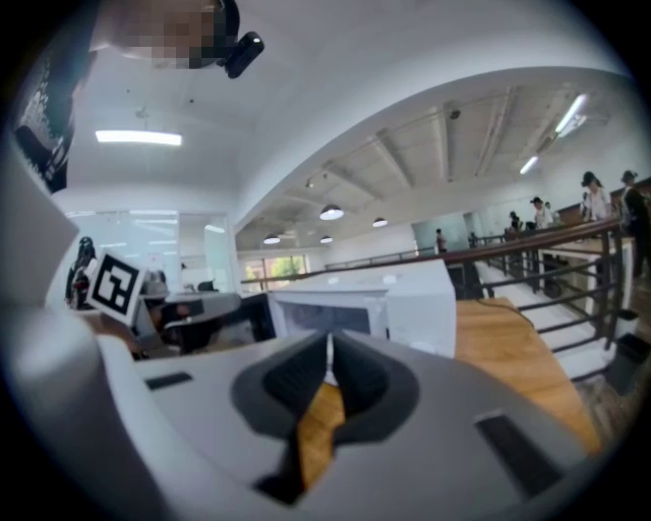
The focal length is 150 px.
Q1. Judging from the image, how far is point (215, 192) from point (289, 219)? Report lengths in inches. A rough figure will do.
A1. That's roughly 124 inches.

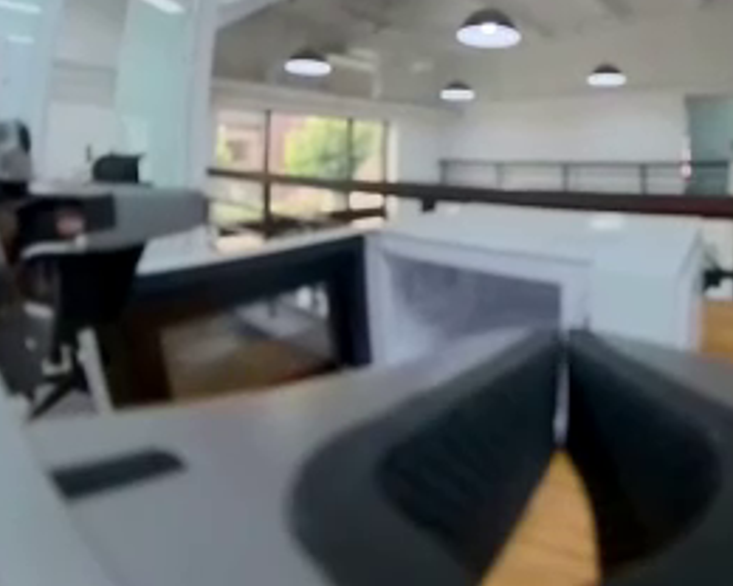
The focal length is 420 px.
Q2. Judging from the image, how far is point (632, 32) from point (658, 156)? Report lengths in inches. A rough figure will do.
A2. That's roughly 68 inches.

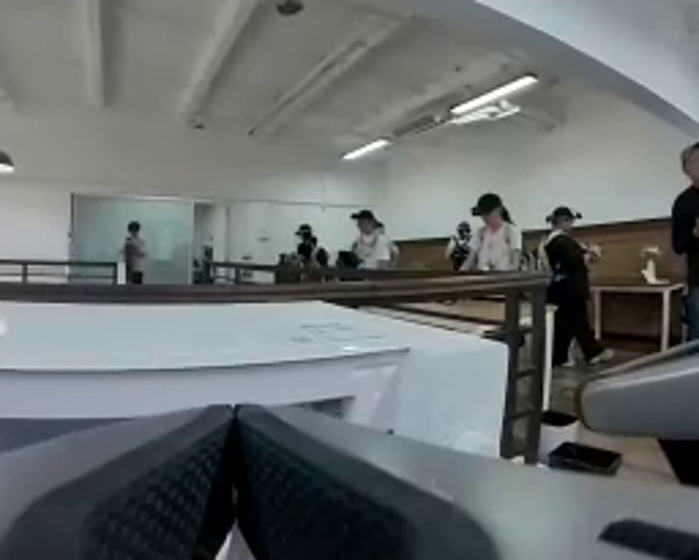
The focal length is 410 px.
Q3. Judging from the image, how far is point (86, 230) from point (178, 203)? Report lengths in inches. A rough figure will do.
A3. That's roughly 47 inches.

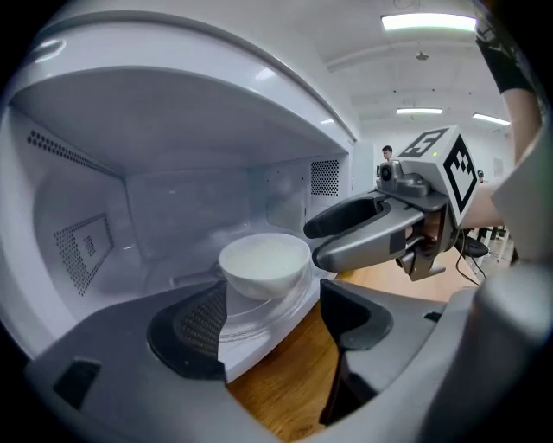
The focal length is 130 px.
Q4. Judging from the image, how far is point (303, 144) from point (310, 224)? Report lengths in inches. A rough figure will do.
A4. That's roughly 4 inches.

